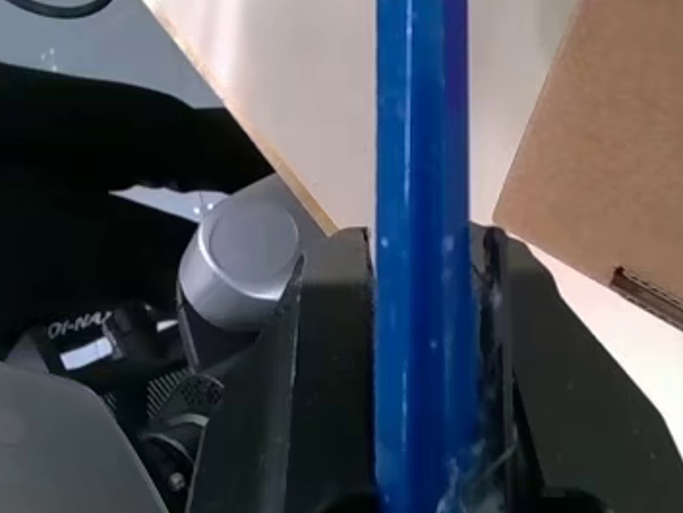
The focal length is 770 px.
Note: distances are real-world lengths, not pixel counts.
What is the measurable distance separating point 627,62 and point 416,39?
0.08m

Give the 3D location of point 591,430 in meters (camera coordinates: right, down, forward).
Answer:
(0.020, 0.014, 0.063)

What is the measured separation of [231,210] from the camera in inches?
16.31

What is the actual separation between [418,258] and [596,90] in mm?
84

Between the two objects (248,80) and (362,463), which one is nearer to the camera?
(362,463)

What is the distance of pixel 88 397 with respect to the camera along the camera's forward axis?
312mm

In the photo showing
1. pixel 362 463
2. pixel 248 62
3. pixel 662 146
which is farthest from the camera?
pixel 248 62

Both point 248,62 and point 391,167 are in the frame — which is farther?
point 248,62

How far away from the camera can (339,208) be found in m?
0.28

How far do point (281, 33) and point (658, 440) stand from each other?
25.8 cm

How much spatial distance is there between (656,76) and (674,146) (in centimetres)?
1.2

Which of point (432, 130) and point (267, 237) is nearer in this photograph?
point (432, 130)

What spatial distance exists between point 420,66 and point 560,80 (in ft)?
0.26

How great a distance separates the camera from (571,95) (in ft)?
0.44

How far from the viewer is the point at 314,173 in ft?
0.93

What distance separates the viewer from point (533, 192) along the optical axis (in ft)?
0.47

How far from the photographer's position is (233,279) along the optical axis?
0.40m

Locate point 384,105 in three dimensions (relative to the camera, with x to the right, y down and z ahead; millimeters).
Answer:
(4, -13, 66)

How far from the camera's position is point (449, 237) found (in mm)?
64

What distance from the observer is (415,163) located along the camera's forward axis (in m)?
0.06

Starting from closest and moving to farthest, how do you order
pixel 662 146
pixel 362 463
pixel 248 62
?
pixel 362 463, pixel 662 146, pixel 248 62

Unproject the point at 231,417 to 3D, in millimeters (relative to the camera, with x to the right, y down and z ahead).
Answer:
(-9, 13, 65)

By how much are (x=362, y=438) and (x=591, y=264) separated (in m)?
0.09
